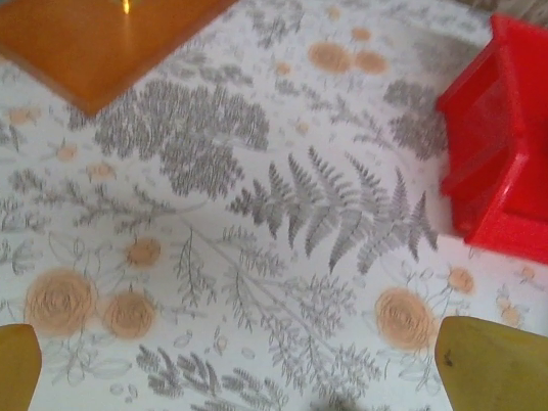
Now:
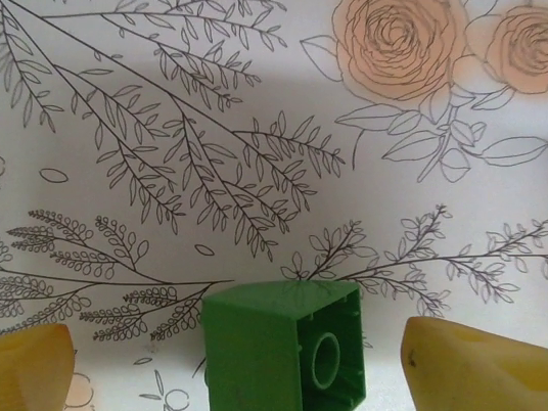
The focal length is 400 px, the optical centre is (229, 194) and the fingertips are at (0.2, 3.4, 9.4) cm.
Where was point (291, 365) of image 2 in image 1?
out of view
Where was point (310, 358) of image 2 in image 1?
out of view
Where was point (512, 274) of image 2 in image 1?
out of view
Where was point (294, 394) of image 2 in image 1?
out of view
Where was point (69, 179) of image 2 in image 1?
[254, 357]
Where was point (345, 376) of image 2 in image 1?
out of view
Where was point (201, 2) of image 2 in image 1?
[321, 288]
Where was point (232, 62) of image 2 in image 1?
[332, 317]
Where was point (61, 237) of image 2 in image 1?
[247, 385]
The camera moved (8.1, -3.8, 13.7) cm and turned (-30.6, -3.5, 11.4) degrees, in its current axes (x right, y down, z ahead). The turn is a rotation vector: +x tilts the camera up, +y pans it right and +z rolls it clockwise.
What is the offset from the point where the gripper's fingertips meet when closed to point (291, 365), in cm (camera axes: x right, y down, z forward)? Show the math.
In image 1: out of view, so can't triangulate
Depth by eye ~ 8.6 cm
Right of the camera = (x - centre x) * depth / focal length = (291 - 229) * 8.6 / 400 = 1.3 cm
Down from the camera = (y - centre y) * depth / focal length = (365 - 194) * 8.6 / 400 = 3.7 cm
From the fingertips = (right, down, depth) - fingertips = (1.3, 3.7, 8.6) - (0.2, 3.4, 9.4) = (1.1, 0.3, -0.8) cm
Would closing now pinch that exact spot? yes
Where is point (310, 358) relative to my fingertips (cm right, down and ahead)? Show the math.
In image 1: out of view, so can't triangulate
Depth by eye ~ 9.1 cm
Right of the camera = (x - centre x) * depth / focal length = (310 - 229) * 9.1 / 400 = 1.8 cm
Down from the camera = (y - centre y) * depth / focal length = (358 - 194) * 9.1 / 400 = 3.7 cm
From the fingertips = (right, down, depth) - fingertips = (1.8, 3.7, 9.1) - (0.2, 3.4, 9.4) = (1.6, 0.3, -0.3) cm
Would closing now pinch that exact spot? yes
